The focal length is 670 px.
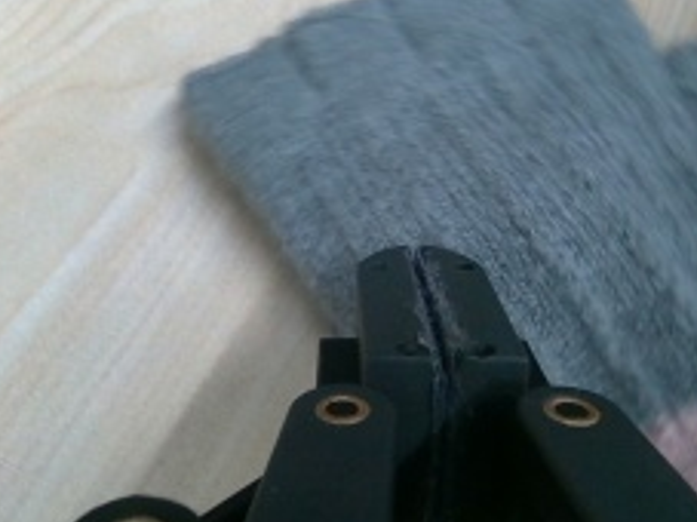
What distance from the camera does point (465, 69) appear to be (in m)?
0.145

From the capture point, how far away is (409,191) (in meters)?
0.121

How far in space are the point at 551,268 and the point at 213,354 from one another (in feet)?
0.203

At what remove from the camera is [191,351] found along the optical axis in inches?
4.79

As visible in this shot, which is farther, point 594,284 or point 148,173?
point 148,173

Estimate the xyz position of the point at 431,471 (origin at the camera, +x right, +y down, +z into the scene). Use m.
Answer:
(0.010, 0.025, 0.078)

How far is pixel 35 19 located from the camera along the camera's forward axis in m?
0.146

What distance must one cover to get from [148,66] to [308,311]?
0.220 ft

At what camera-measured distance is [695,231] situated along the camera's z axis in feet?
0.439

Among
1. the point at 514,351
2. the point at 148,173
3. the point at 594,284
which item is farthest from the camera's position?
the point at 148,173

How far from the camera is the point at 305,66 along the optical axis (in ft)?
0.466

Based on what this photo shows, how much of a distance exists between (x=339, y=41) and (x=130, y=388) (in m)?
0.086

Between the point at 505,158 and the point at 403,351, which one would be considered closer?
the point at 403,351

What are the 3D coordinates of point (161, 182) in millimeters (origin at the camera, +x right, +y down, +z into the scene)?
(-38, -16, 135)

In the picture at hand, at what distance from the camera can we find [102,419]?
11.5 cm

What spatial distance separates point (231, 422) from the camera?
118 millimetres

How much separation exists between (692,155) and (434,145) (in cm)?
6.0

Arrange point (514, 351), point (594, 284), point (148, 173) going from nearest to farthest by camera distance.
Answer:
point (514, 351) < point (594, 284) < point (148, 173)

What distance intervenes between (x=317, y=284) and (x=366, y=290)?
26 mm

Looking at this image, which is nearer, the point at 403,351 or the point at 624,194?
the point at 403,351

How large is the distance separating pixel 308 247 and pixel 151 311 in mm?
32

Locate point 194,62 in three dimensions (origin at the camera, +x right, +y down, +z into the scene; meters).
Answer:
(-0.034, -0.044, 0.148)

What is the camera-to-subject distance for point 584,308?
108 millimetres
